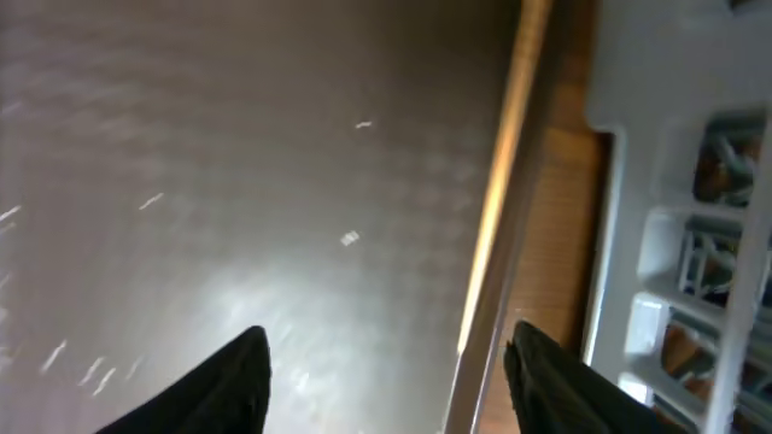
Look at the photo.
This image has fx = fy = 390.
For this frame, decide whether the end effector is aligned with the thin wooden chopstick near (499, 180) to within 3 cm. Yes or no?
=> no
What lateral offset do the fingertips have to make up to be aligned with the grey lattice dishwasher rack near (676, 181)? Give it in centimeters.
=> 12.5 cm right
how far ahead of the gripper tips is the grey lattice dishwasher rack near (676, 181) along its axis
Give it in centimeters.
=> 8.6 cm
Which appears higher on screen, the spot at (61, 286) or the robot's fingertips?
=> the spot at (61, 286)
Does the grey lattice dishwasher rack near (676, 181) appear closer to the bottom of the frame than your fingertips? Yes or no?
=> no
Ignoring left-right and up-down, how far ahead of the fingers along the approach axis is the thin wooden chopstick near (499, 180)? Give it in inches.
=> 5.4 in
